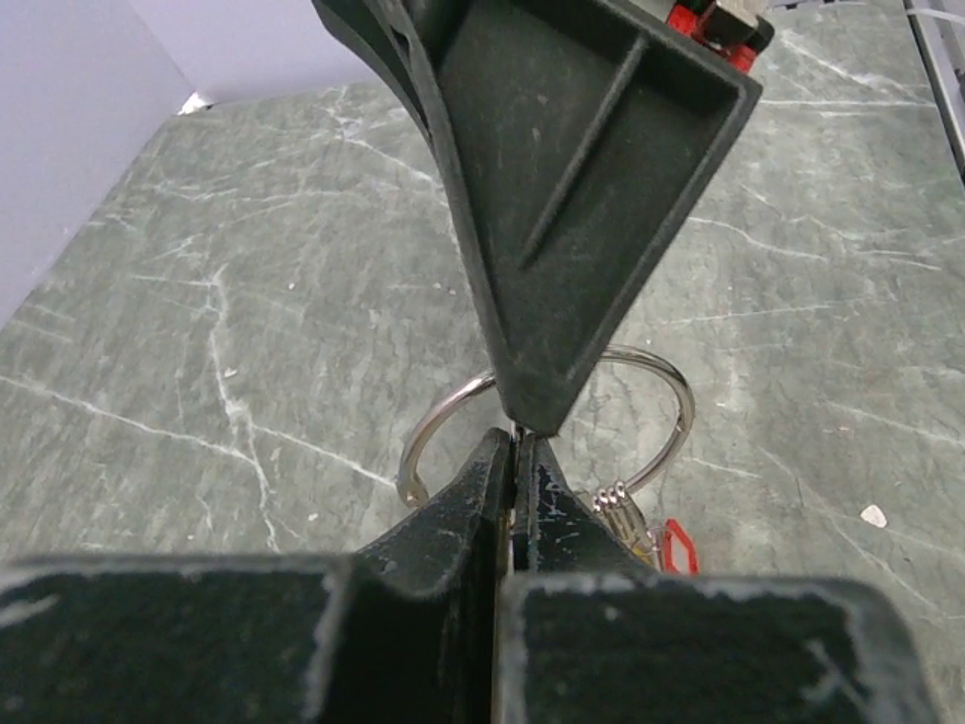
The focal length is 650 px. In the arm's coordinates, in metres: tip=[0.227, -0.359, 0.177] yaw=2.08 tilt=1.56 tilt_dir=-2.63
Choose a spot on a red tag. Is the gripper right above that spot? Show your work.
Red tag: at (674, 539)
Spot straight below the gripper: (520, 442)
Gap right in the picture ≈ 0.022 m
Gap up in the picture ≈ 0.041 m, after correcting for the viewing angle (in raw pixels, the point is below the landing spot)
Picture right, in the arm's axes = (cos(yaw), sin(yaw)) = (cos(2.08), sin(2.08)) = (-0.487, 0.873)
Picture up, in the arm's axes = (-sin(yaw), cos(yaw)) = (-0.873, -0.487)
Move = gap right × picture right + gap up × picture up = 0.022 × (-0.487, 0.873) + 0.041 × (-0.873, -0.487) = (-0.047, -0.001) m
Goal = tip + move = (0.227, -0.359) + (-0.047, -0.001) = (0.180, -0.360) m
Length of the move = √((-0.047)² + (-0.001)²) = 0.047 m
Lined up (within 0.02 m)? 0.047 ≥ 0.02, so no
